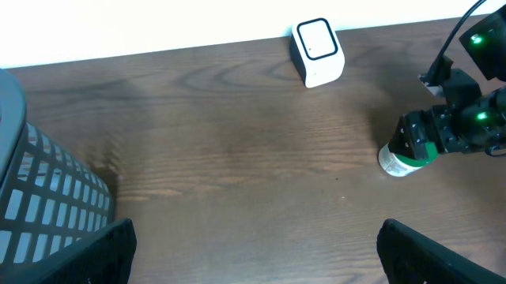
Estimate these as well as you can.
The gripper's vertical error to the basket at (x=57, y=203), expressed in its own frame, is 0.12 m down.
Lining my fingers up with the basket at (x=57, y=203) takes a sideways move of 0.22 m left.
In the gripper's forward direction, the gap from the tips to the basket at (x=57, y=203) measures 0.16 m.
